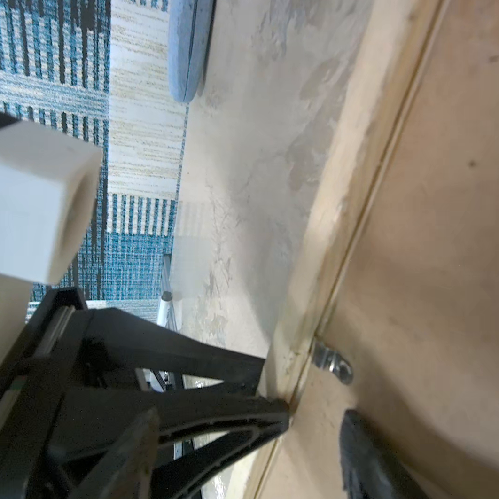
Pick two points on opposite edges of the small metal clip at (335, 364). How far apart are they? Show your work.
Actual size ≈ 1.7 cm
Opposite edges: (312, 349), (353, 376)
Size in pixels = sqrt((353 - 312)^2 + (376 - 349)^2) = 49 px
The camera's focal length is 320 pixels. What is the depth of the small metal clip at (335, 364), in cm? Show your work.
Distance from the camera = focal length * actual size / size in pixels = 320 * 1.7 / 49 = 11.1 cm
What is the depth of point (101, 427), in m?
0.096
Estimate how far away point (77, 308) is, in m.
0.151
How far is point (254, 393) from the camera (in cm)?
14.2
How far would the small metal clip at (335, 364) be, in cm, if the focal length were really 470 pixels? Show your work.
Distance from the camera = focal length * actual size / size in pixels = 470 * 1.7 / 49 = 16.3 cm
